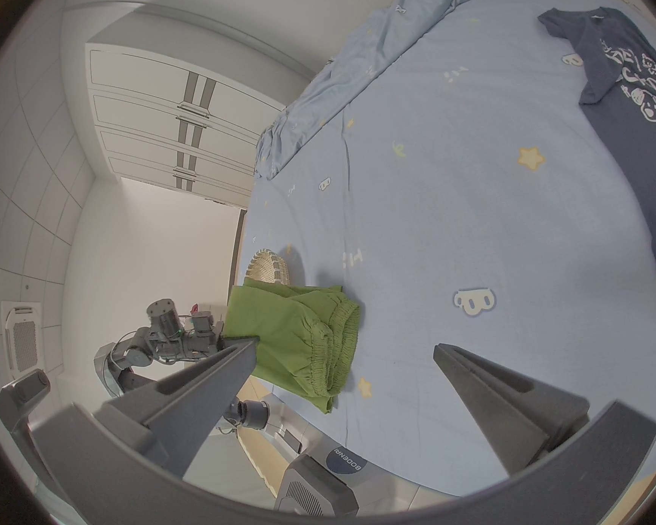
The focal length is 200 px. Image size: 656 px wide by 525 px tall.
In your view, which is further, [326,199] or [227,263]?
[227,263]

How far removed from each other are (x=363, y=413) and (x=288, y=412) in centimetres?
28.6

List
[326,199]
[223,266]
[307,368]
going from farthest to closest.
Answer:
1. [223,266]
2. [326,199]
3. [307,368]

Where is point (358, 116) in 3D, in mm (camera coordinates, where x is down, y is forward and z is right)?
(-394, 447, 79)

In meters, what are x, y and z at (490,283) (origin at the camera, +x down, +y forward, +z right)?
(0.027, 0.186, 0.190)

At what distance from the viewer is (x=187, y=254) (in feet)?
9.800

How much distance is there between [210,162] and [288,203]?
1399 mm

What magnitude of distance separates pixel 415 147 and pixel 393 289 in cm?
25.3

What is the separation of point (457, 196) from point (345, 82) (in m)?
0.562

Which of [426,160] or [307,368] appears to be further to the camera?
[307,368]

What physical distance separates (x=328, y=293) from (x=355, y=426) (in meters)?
0.260

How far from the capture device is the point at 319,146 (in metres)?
0.592

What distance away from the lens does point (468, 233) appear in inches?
8.46

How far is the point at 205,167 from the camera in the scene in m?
1.555

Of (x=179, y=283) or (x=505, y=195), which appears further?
(x=179, y=283)

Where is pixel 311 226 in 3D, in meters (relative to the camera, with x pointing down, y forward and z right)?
(-0.099, 0.532, -0.045)

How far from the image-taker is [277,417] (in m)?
0.460

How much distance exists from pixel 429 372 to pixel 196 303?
3.721 m

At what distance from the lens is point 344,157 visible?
461 mm

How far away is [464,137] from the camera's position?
0.223 m

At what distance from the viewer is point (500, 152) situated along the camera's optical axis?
0.181 m

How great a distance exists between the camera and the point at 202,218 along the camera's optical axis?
315.9 centimetres

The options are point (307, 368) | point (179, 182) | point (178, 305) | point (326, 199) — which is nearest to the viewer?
point (307, 368)
